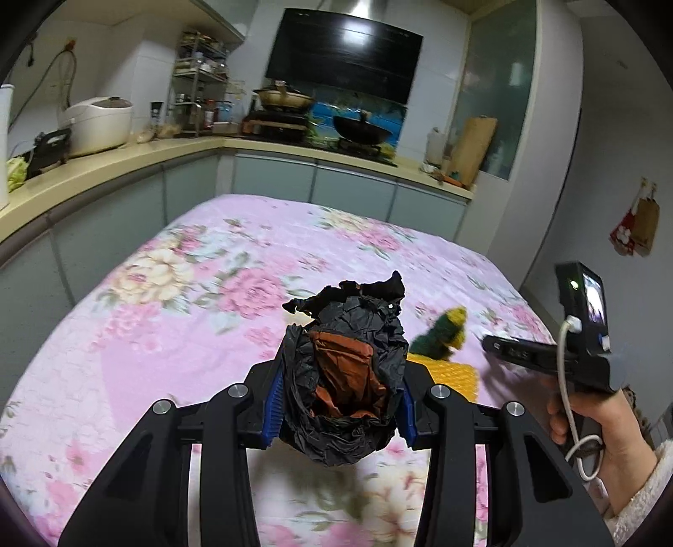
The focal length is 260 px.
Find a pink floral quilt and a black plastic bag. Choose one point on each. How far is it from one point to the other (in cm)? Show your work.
Pink floral quilt: at (178, 323), depth ≈ 20.4 cm
Black plastic bag: at (335, 428), depth ≈ 8.4 cm
Difference across the image ≈ 14.4 cm
Depth difference = 20.4 − 8.4 = 12.0 cm
Total distance = √(difference across the image² + depth difference²) = √(14.4² + 12.0²) = 18.7 cm
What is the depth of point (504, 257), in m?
0.964
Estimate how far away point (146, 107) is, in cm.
68.5
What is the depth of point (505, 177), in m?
0.846
